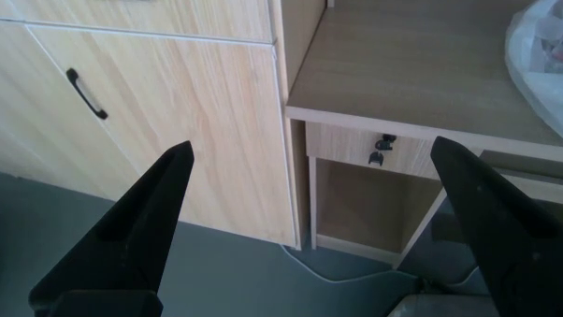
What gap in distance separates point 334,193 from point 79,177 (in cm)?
87.2

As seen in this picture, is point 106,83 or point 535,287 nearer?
point 535,287

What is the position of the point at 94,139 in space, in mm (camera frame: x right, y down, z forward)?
(-481, -48, 777)

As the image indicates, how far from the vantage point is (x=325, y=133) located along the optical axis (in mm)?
524

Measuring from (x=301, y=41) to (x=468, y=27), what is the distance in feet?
1.112

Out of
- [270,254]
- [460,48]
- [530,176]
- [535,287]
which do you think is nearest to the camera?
[535,287]

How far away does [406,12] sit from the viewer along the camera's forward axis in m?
0.631

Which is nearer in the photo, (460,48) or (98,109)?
(460,48)

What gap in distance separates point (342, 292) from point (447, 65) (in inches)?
29.37

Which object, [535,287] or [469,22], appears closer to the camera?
[535,287]

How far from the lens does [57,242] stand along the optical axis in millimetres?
1179

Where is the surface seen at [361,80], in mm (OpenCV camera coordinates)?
(135, -131, 514)

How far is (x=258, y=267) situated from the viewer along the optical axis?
1.042 meters

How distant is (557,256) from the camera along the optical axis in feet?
0.229

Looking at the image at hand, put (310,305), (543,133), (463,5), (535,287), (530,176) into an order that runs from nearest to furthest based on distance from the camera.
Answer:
(535,287), (543,133), (530,176), (463,5), (310,305)

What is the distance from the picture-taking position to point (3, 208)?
51.32 inches

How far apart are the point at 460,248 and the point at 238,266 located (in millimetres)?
755

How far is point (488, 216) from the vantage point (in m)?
0.090

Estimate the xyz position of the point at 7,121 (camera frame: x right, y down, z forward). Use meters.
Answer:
(-0.772, -0.105, 0.845)

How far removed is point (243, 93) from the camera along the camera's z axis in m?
0.495

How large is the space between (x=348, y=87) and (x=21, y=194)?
5.100 feet

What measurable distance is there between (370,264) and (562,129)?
2.397 feet

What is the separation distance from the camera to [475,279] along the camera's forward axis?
93.1 centimetres
